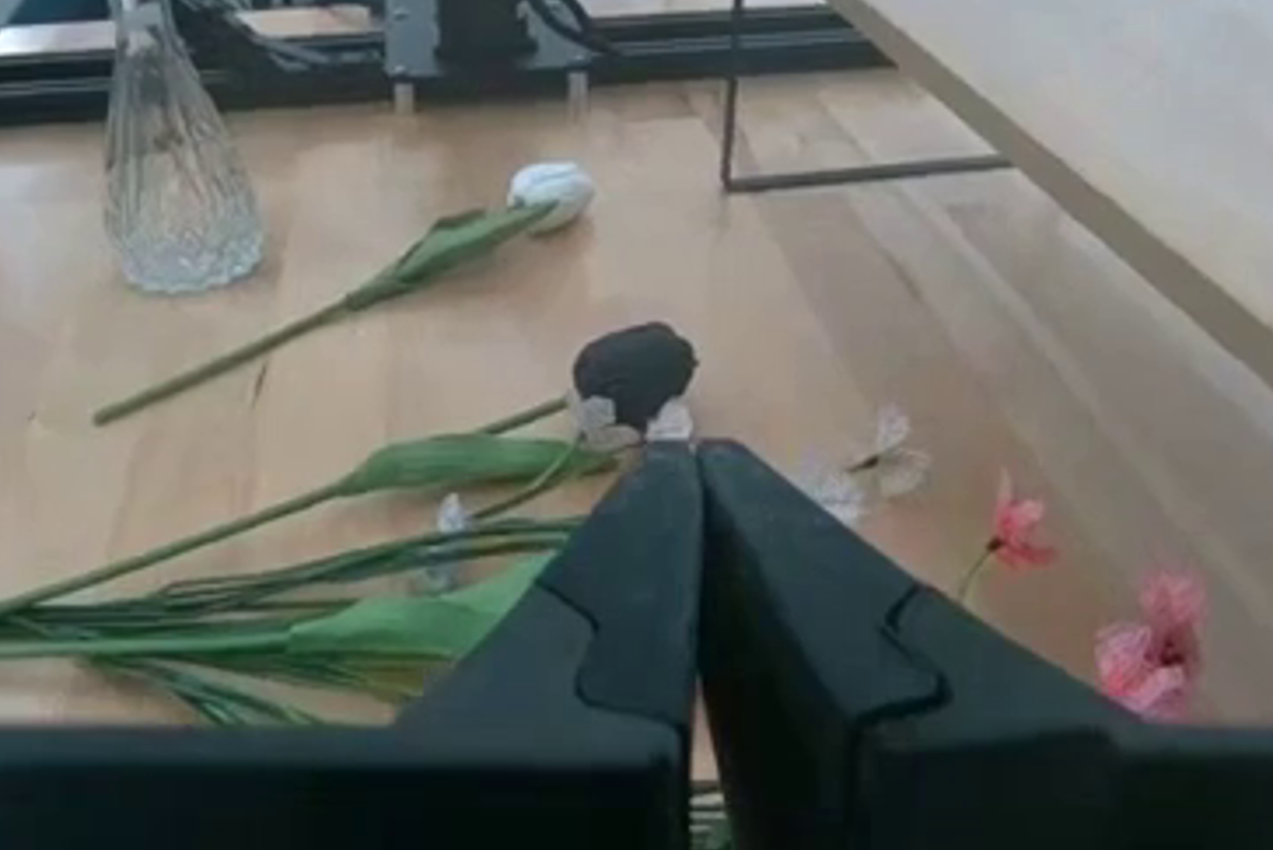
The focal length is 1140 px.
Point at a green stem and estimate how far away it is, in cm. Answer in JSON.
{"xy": [330, 313], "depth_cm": 50.1}
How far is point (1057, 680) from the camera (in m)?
0.063
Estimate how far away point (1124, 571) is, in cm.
37.2
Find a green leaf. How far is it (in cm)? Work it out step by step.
Position in the image: (470, 232)
Edges: (358, 286), (532, 204)
Size in pixels = √((532 - 358)² + (286 - 204)²) = 192 px
Physical size ≈ 9.1 cm
Depth = focal length · physical size / size in pixels = 1140 · 9.1 / 192 = 54.0 cm
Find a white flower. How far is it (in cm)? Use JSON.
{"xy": [557, 183], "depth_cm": 54.9}
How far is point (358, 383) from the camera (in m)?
0.461
